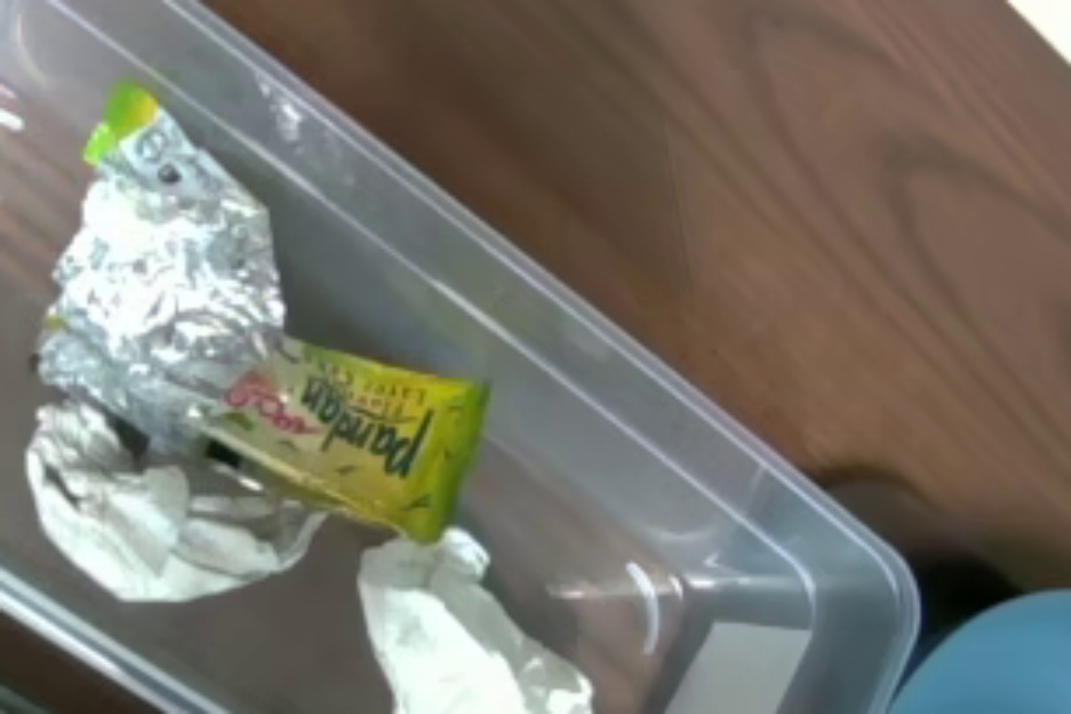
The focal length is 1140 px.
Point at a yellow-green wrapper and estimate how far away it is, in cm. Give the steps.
Location: (362, 428)
Endpoints: (233, 385), (467, 469)
Size in pixels = √((467 - 233)² + (469 - 385)²) = 249 px
Actual size ≈ 6.9 cm
Depth = focal length × actual size / size in pixels = 1140 × 6.9 / 249 = 31.6 cm
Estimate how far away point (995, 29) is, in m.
0.472
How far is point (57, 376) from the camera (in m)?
0.310
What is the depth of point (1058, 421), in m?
0.463
